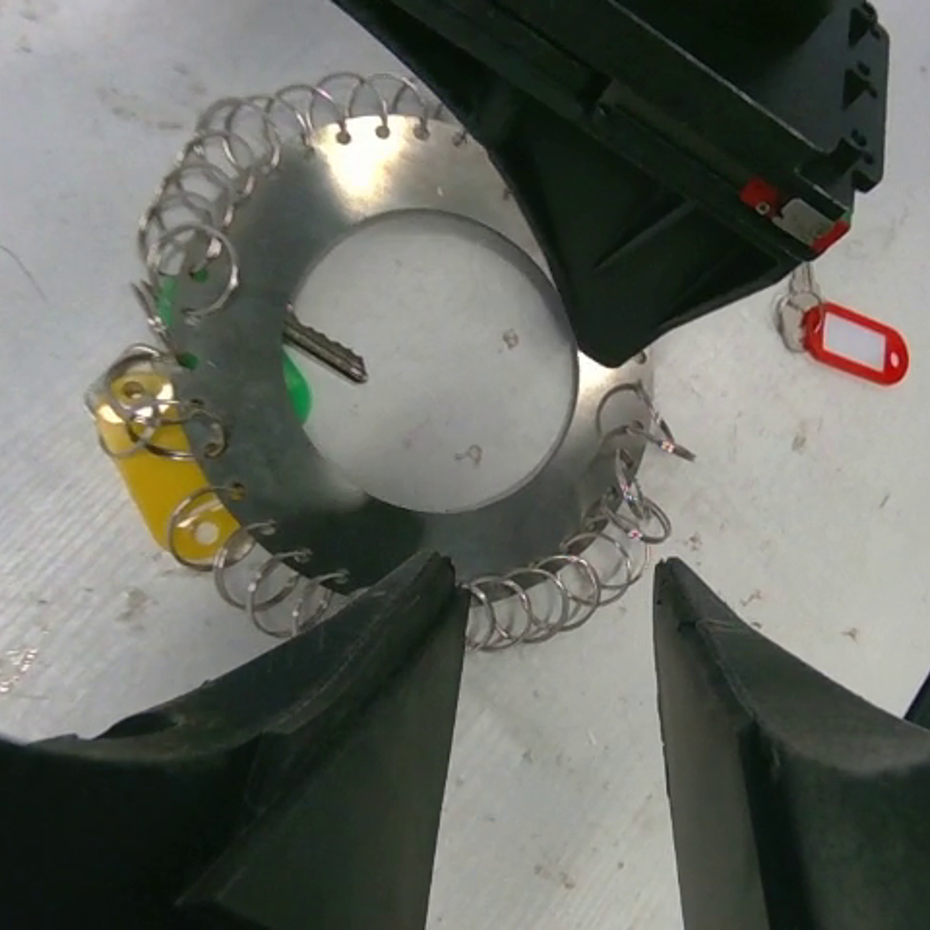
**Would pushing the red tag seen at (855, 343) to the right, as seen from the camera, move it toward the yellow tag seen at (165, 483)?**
no

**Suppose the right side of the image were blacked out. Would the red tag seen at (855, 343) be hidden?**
yes

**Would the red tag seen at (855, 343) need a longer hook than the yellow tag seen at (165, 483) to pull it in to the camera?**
yes

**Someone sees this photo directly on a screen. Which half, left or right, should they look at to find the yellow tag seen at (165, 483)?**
left

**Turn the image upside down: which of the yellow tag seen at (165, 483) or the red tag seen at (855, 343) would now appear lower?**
the red tag

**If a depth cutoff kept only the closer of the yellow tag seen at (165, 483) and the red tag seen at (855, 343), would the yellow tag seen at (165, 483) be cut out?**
no

